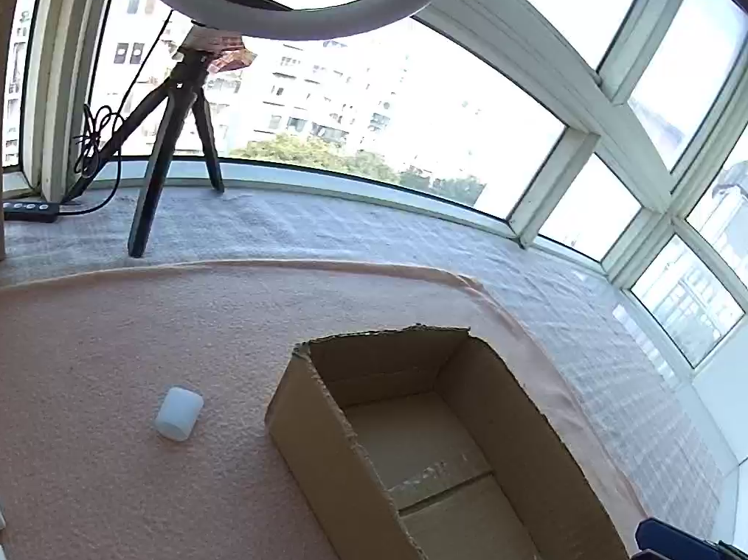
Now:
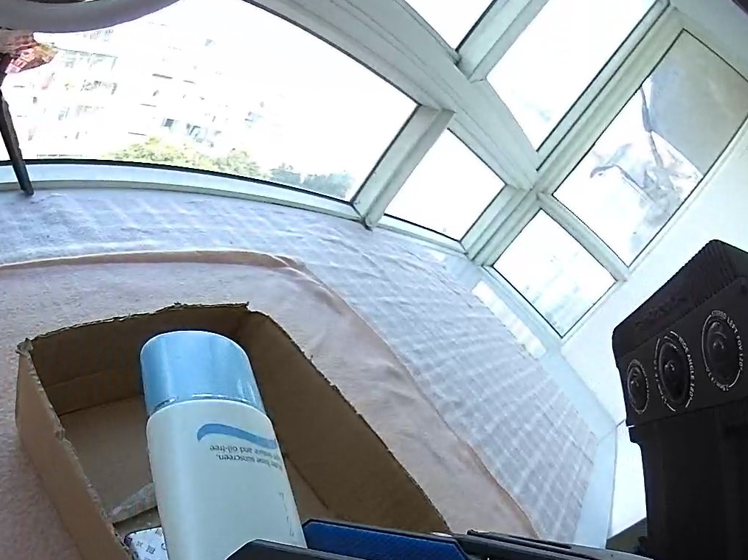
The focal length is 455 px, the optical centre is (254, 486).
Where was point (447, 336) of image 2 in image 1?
[601, 364]
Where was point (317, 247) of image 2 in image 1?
[486, 267]
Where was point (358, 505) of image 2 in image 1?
[552, 524]
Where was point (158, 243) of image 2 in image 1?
[353, 253]
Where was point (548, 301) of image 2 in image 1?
[681, 329]
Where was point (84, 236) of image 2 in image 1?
[285, 239]
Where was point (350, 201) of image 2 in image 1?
[506, 219]
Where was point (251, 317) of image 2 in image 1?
[471, 342]
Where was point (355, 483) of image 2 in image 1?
[552, 505]
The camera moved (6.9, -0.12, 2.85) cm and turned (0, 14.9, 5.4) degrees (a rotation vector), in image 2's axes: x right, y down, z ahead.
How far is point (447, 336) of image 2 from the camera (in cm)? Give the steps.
Match in image 1: (601, 364)
Lens distortion: too large to triangulate
Estimated depth ~ 64.5 cm
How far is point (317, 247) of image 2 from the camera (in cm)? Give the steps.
Match in image 1: (486, 267)
Lens distortion: too large to triangulate
Estimated depth ~ 61.5 cm
